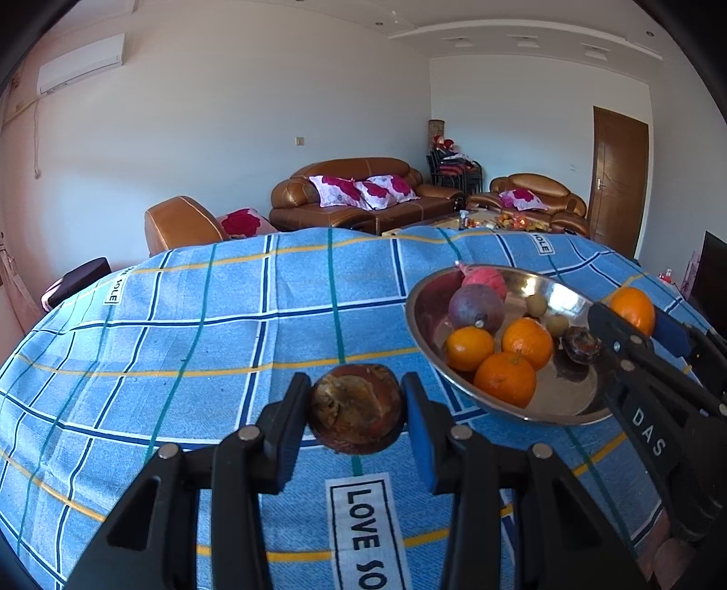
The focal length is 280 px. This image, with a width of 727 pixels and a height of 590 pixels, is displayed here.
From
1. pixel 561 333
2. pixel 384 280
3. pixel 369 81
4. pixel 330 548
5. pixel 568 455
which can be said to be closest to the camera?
pixel 330 548

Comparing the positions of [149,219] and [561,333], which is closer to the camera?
[561,333]

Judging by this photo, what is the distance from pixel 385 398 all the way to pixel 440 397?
11.1cm

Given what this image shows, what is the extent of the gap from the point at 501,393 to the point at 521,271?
0.200 m

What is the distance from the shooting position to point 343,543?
0.355 feet

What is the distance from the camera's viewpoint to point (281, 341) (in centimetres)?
26.4

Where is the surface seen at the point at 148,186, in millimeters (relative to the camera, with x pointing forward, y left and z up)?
(1614, 1664, 998)

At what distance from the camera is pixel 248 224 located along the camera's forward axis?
5.838 ft

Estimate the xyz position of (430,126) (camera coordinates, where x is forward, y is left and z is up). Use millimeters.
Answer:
(3656, -1208, 2963)

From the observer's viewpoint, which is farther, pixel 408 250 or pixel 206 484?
pixel 408 250

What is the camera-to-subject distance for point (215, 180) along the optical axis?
201.7cm

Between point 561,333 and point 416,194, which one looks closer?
point 561,333

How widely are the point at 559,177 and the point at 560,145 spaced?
0.475 m

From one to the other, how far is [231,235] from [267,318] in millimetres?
1659

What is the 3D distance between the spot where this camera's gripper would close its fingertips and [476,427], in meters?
0.104

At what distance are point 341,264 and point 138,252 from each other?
2.326 m

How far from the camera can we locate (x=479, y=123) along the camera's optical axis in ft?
10.354

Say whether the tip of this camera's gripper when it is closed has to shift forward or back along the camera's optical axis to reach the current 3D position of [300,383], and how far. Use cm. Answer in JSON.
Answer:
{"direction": "back", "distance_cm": 2.7}

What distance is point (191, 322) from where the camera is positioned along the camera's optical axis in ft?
0.939

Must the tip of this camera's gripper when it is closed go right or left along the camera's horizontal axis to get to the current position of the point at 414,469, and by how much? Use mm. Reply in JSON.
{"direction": "right", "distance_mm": 36}

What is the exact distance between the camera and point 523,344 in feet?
0.613

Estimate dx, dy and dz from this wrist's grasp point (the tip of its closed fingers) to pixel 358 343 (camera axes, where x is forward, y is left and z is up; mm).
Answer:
(127, -3, 4)

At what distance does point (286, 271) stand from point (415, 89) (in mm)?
4439

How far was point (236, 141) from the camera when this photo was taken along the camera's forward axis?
1.993 meters

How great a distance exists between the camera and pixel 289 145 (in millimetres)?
2361

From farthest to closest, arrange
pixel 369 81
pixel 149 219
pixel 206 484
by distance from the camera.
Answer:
1. pixel 369 81
2. pixel 149 219
3. pixel 206 484

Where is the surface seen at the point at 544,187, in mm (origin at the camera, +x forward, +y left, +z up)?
(2682, -2406, 1573)
